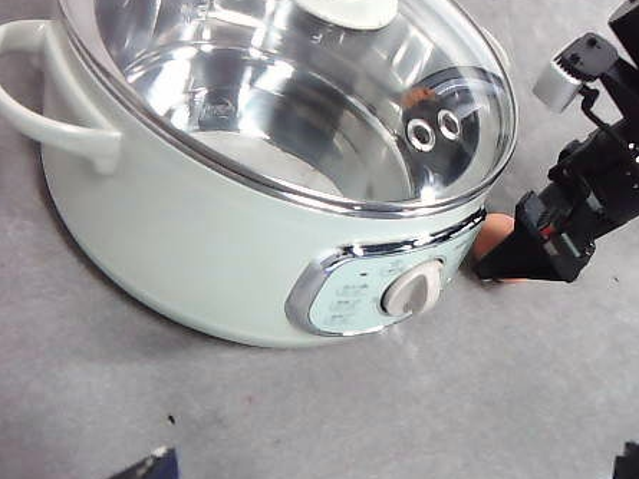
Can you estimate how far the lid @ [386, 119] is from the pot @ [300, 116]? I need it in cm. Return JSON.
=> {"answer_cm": 6.2}
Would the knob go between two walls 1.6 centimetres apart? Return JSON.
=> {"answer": false}
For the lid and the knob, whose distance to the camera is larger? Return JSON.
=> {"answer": "lid"}
